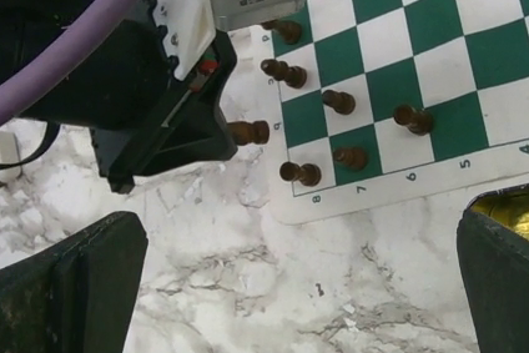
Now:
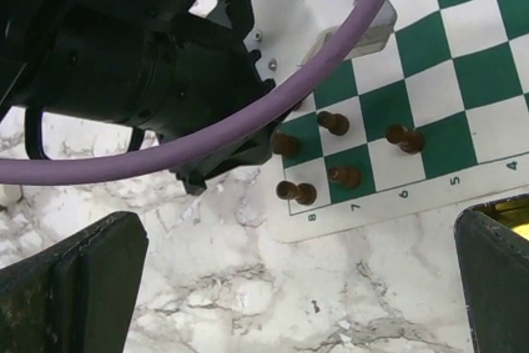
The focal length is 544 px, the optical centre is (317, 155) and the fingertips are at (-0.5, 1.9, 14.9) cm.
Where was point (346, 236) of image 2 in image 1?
[351, 218]
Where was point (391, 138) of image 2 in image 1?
[398, 118]
